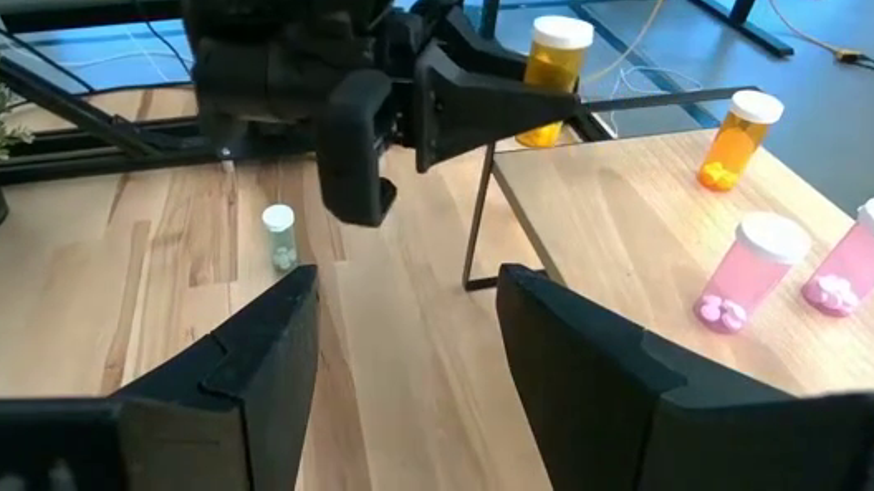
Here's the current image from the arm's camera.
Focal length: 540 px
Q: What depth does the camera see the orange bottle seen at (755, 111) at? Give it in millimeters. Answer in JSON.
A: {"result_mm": 318}
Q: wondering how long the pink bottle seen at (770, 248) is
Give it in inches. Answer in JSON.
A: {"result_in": 2.6}
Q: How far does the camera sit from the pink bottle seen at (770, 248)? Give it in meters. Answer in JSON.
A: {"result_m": 0.237}
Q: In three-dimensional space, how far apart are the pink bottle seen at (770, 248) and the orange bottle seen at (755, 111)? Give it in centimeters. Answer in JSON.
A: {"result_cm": 12.2}
